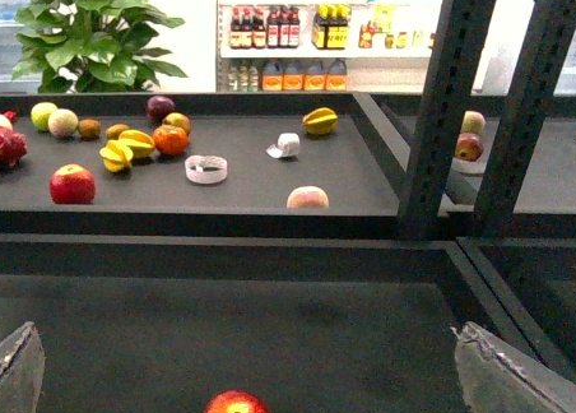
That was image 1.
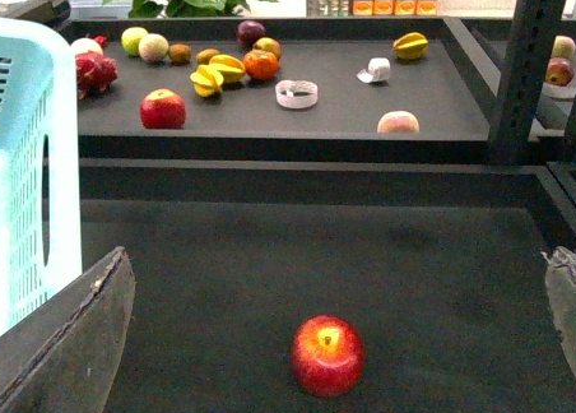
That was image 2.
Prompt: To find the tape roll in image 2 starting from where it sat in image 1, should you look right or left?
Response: right

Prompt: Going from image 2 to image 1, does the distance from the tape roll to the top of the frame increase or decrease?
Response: increase

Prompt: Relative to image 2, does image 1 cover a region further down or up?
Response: up

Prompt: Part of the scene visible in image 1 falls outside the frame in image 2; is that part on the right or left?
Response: right

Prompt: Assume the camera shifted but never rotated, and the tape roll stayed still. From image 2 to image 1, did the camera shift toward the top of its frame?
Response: yes

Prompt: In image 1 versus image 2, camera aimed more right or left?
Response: right

